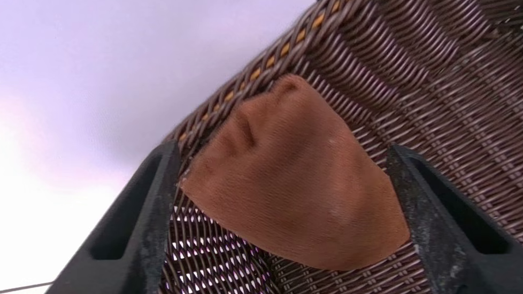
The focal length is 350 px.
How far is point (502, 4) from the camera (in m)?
0.188
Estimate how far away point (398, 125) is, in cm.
23.7
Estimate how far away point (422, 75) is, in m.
0.219
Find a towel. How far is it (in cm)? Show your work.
Location: (291, 195)
Opposite edges: (252, 243), (356, 139)
Span in pixels = √((356 − 252)² + (243 − 139)²) = 147 px
Actual span ≈ 7.1 cm
Depth = focal length × actual span / span in pixels = 350 × 7.1 / 147 = 16.9 cm
